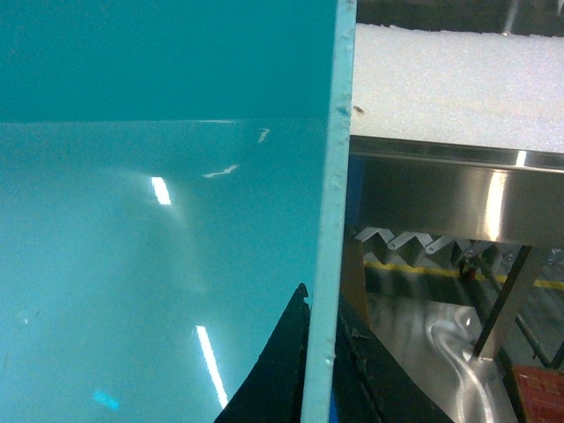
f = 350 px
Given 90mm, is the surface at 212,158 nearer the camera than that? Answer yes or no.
no
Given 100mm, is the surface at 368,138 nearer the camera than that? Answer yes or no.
no
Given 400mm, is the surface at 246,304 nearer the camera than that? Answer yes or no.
yes
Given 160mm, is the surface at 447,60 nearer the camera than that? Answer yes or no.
no
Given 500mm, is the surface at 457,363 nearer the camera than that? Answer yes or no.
no
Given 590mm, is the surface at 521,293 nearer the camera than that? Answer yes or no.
no
